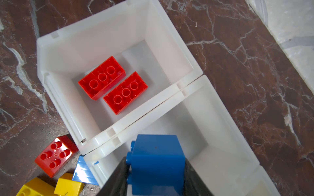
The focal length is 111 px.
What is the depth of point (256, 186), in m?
0.128
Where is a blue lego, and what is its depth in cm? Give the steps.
Location: (157, 157)
Edge pixels: (129, 165), (185, 165)
Apparent span = 185 − 129 = 56 px
True span ≈ 3.9 cm
Depth = focal length × true span / apparent span = 111 × 3.9 / 56 = 7.7 cm
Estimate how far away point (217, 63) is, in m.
0.234
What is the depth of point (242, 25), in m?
0.258
